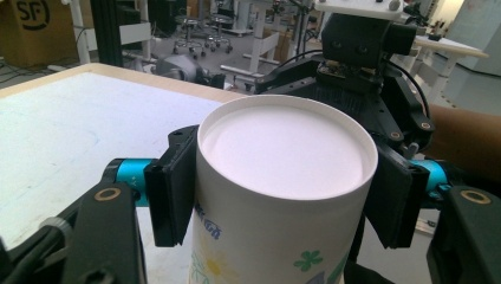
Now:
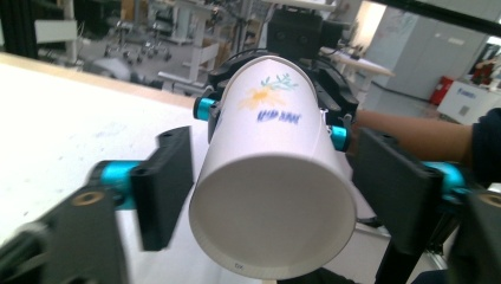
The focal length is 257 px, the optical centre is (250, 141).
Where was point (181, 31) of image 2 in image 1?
[241, 22]
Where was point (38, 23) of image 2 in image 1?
[121, 28]
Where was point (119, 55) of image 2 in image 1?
[186, 50]
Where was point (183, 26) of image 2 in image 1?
[243, 17]
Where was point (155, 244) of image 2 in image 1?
on the gripper
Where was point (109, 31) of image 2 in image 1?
[176, 28]
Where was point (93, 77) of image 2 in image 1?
[168, 80]
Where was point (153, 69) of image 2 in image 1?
[215, 62]
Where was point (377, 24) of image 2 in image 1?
out of view
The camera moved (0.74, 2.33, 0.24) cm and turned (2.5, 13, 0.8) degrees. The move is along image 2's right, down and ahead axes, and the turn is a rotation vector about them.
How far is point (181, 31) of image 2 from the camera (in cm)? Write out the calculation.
Match in image 1: (241, 22)
Lens distortion: small
With the camera's turn undone = (241, 22) rotated by (-2.5, -13, -0.8) degrees = (180, 32)
Shift in x = 180 − 181 = -1 px, too small to triangulate
Estimated depth ≈ 479.6 cm
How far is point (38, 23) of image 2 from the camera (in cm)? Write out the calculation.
Match in image 1: (121, 28)
Lens distortion: small
With the camera's turn undone = (121, 28) rotated by (-2.5, -13, -0.8) degrees = (39, 27)
Shift in y = 27 − 23 = 4 px, too small to triangulate
Estimated depth ≈ 184.7 cm
